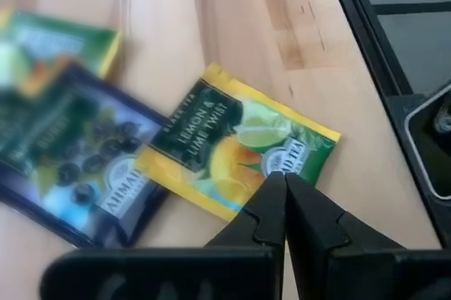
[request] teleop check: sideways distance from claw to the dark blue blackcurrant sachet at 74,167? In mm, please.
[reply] 89 millimeters left
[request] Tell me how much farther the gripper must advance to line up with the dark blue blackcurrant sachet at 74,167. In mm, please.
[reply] Approx. 16 millimeters
